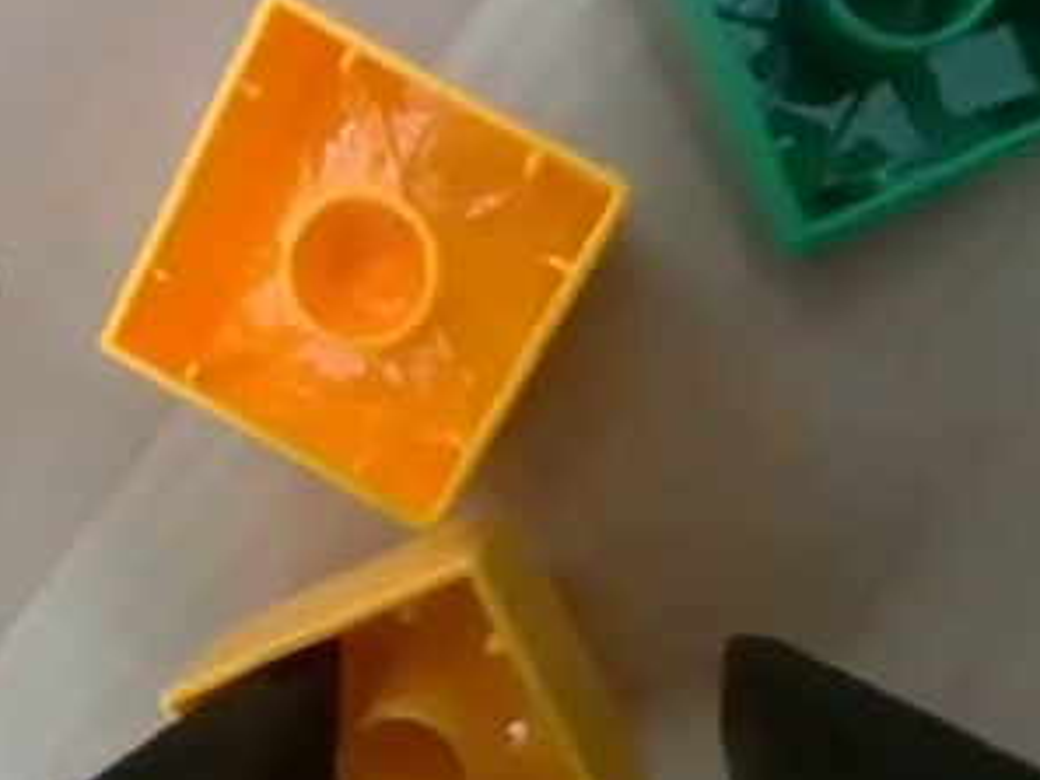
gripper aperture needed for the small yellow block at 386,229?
Roughly 3.1 cm.
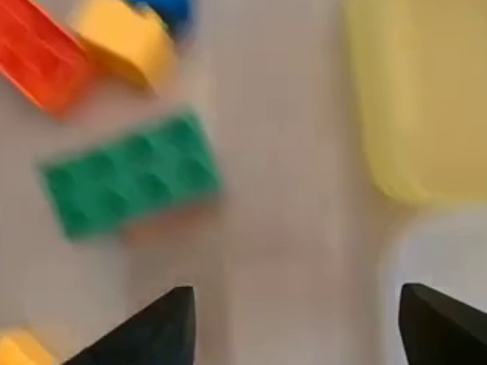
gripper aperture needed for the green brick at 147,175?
Roughly 3.0 cm.
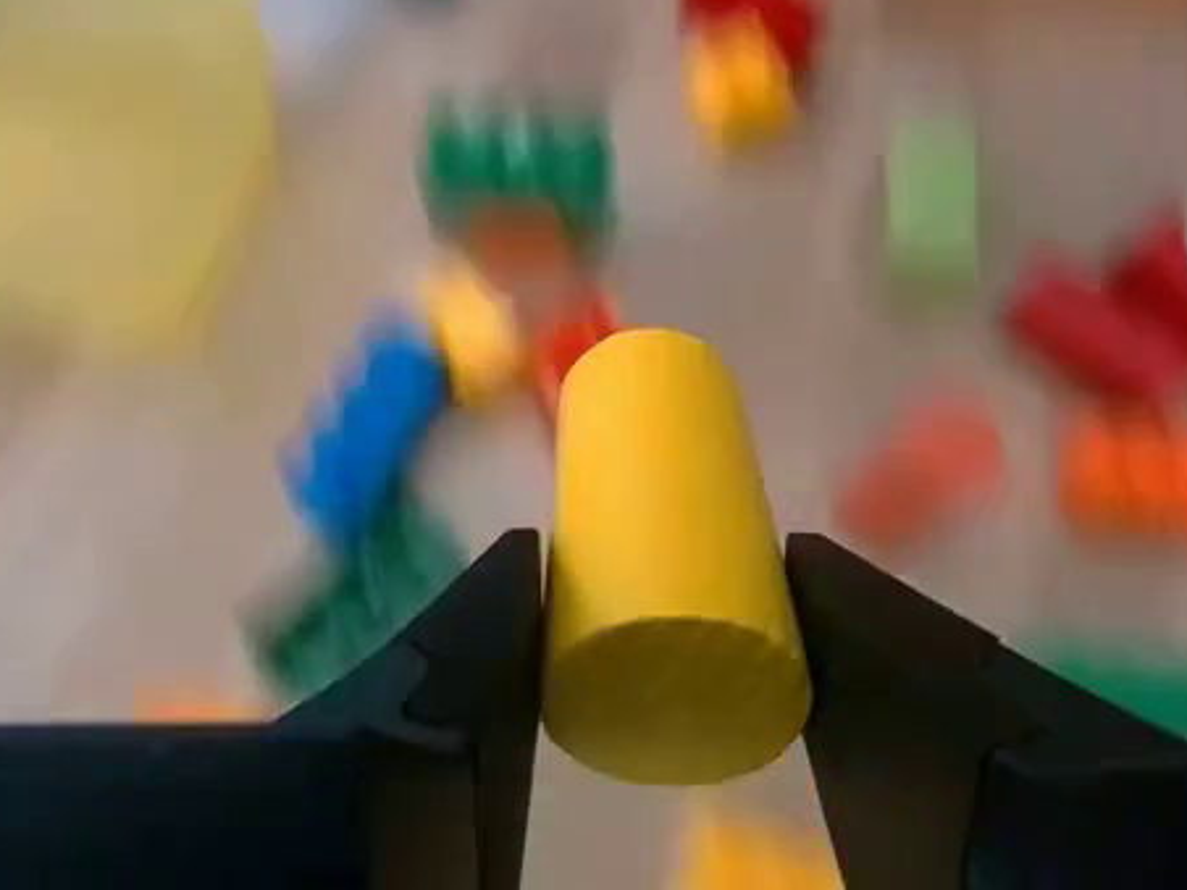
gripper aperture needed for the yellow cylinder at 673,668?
Roughly 2.5 cm.
